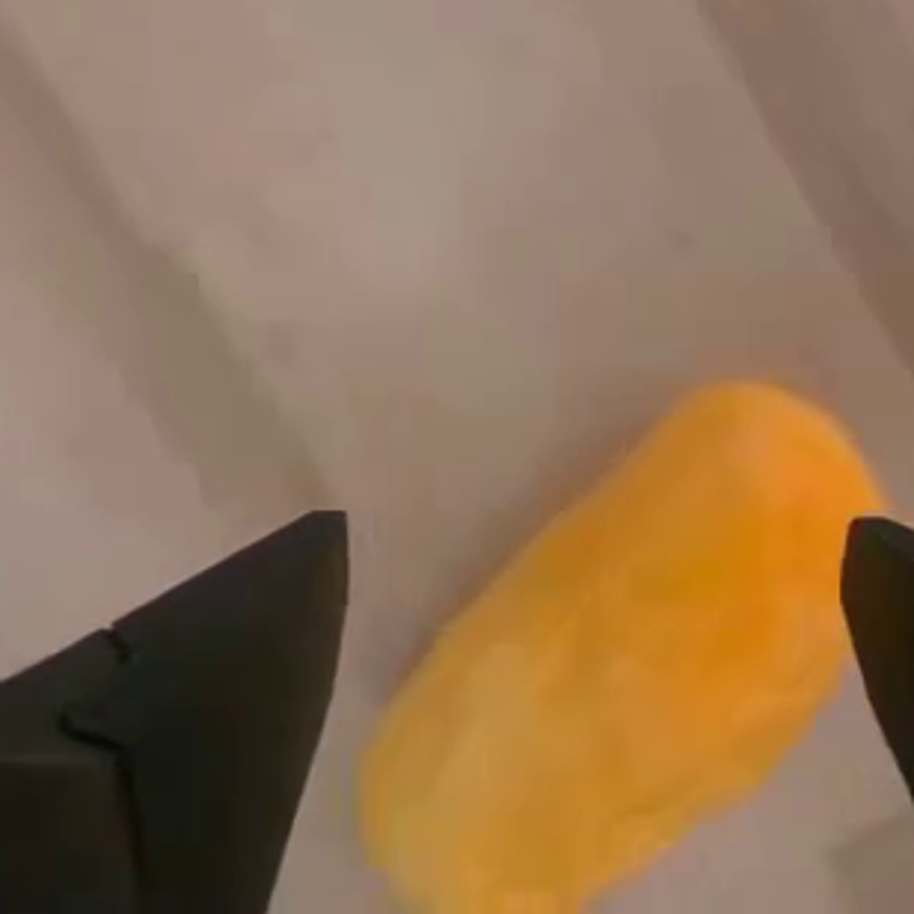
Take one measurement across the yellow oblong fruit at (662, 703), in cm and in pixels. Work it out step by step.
Real size ~ 5.3 cm
Endpoints: (516, 557), (749, 790)
Apparent size = sqrt((749 - 516)**2 + (790 - 557)**2) = 330 px
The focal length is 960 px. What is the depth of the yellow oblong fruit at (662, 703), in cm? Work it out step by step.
Depth = focal length * real size / apparent size = 960 * 5.3 / 330 = 15.4 cm
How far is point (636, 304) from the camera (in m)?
0.183
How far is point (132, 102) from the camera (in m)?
0.183
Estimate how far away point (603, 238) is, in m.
0.181
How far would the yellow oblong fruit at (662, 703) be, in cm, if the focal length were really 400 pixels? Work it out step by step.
Depth = focal length * real size / apparent size = 400 * 5.3 / 330 = 6.4 cm
